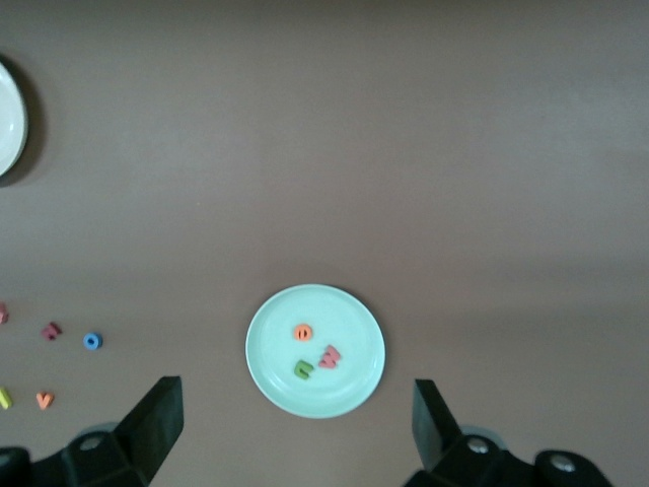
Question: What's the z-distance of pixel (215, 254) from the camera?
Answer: Around 572 mm.

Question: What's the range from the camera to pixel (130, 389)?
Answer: Around 617 mm.

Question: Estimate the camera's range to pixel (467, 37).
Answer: Around 498 mm.

